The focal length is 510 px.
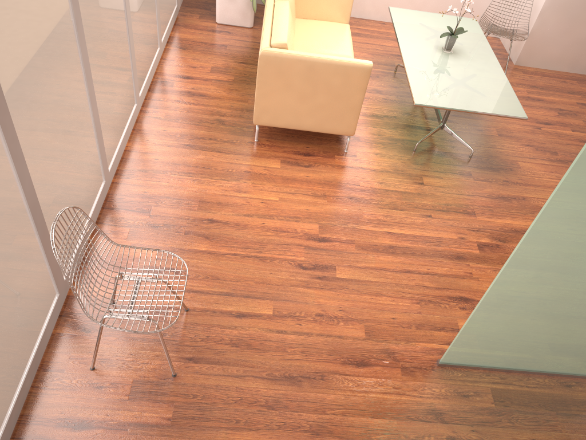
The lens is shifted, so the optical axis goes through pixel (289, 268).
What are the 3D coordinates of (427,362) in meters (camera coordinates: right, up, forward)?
(0.84, -0.57, 3.07)

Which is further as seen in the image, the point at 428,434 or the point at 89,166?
the point at 89,166

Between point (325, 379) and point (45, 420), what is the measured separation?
1.49 m

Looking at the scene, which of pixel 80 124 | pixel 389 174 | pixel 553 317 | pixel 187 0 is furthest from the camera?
pixel 187 0

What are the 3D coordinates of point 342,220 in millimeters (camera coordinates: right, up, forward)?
(401, 368, 3807)

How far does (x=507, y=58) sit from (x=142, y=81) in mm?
3891

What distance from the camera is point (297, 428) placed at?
269 centimetres

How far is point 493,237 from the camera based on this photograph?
3.90m

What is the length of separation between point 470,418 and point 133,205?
2.62m

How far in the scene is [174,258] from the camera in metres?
3.35

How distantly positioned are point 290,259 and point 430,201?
1369 mm

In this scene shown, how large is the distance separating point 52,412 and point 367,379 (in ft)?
5.59

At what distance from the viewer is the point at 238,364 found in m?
2.89

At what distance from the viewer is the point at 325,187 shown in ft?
13.3

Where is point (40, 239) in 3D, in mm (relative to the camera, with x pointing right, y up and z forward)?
(-1267, 149, 2570)

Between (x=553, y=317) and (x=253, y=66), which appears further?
(x=253, y=66)

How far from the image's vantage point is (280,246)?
3.55 meters

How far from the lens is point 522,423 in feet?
9.43

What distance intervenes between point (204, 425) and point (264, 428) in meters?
0.31

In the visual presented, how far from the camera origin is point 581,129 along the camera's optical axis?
5.16 metres

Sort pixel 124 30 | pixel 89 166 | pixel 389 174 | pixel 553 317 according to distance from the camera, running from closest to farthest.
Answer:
pixel 553 317, pixel 89 166, pixel 124 30, pixel 389 174

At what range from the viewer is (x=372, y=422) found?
2.76 meters
